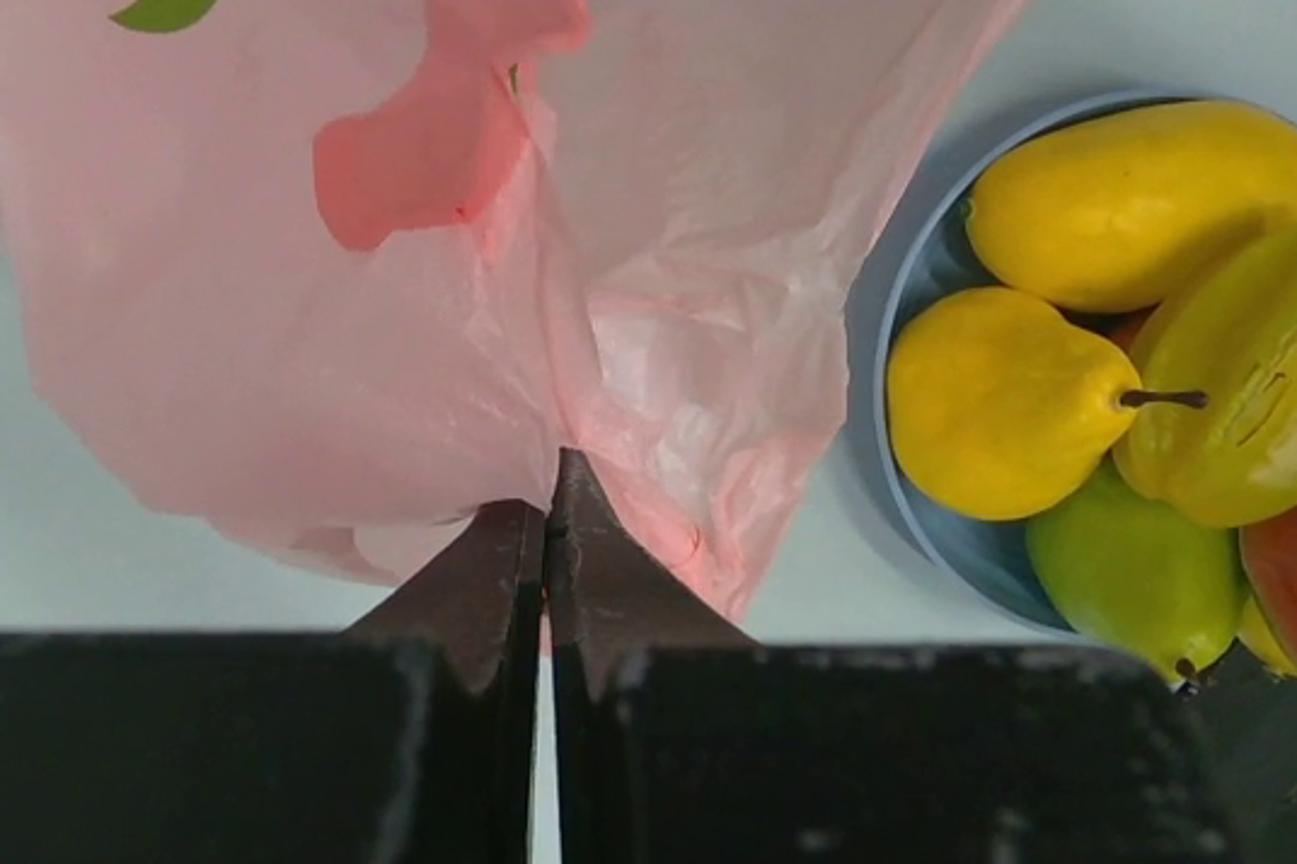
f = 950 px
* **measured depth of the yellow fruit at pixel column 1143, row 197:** 11.5 inches.
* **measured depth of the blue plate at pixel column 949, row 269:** 13.4 inches.
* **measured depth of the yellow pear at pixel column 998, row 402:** 11.4 inches.
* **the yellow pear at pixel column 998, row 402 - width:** 2.8 inches.
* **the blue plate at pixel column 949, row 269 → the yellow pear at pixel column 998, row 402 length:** 2.7 inches.
